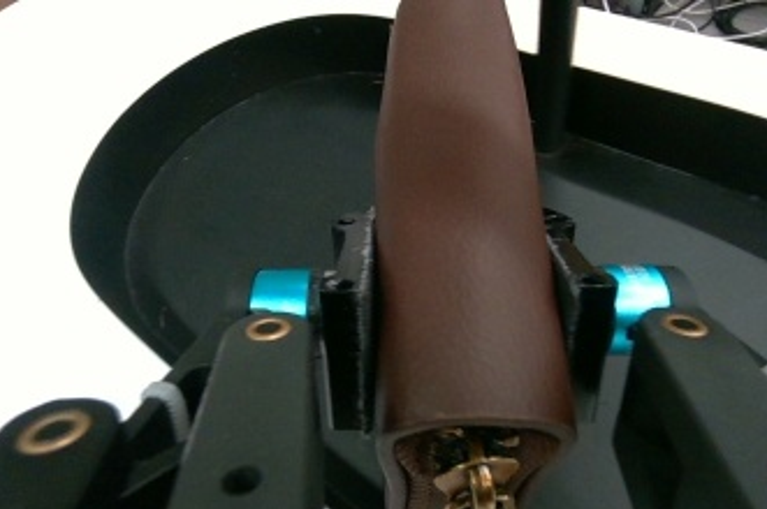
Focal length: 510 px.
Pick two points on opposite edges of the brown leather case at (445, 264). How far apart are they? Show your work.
True size ≈ 3.1 cm
Edges: (378, 268), (547, 259)
Apparent size = √((547 − 378)² + (268 − 259)²) = 169 px
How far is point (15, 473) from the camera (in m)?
0.051
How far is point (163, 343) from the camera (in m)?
0.171
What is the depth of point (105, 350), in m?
0.176
